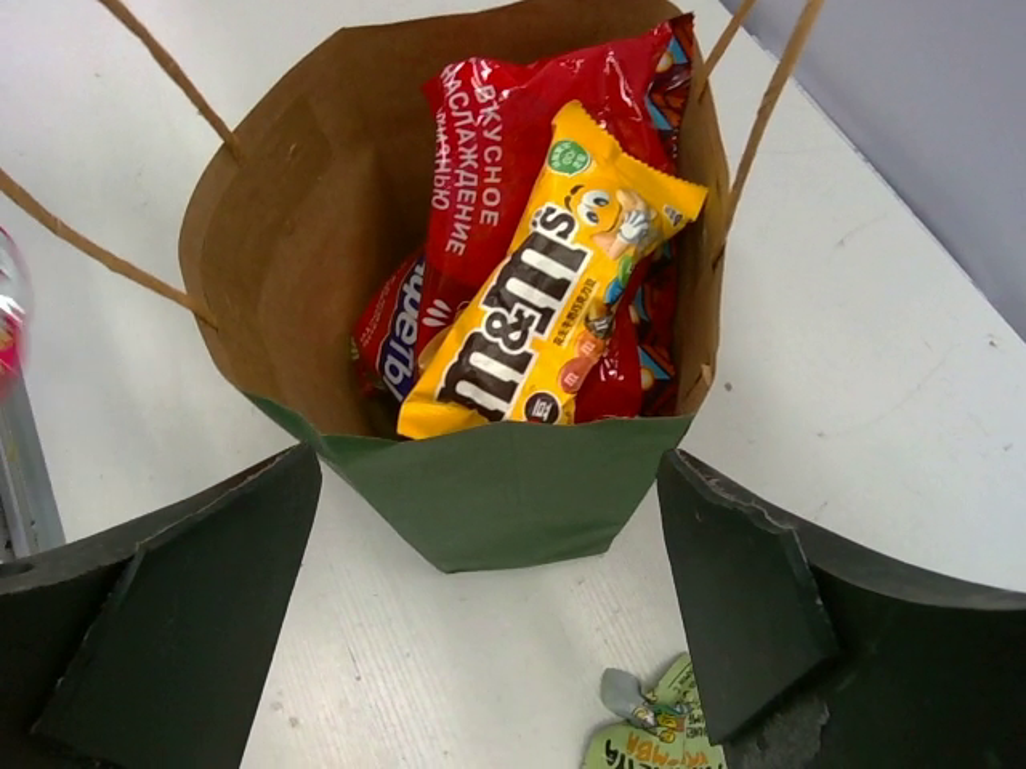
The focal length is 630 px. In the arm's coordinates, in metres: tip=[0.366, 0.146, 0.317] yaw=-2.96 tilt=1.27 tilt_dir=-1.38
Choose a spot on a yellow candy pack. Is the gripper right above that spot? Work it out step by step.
Yellow candy pack: pixel (515, 359)
Going straight down, the gripper lands at: (508, 584)
Gap right in the picture ≈ 0.006 m
Gap up in the picture ≈ 0.054 m
Picture right, in the arm's axes = (cos(yaw), sin(yaw)) = (cos(-2.96), sin(-2.96)) = (-0.984, -0.181)
Picture up, in the arm's axes = (-sin(yaw), cos(yaw)) = (0.181, -0.984)
Move = gap right × picture right + gap up × picture up = 0.006 × (-0.984, -0.181) + 0.054 × (0.181, -0.984) = (0.004, -0.054) m
Goal = tip + move = (0.366, 0.146) + (0.004, -0.054) = (0.370, 0.092) m
Length of the move = √(0.004² + (-0.054)²) = 0.054 m
Lined up (within 0.02 m)? 0.054 ≥ 0.02, so no
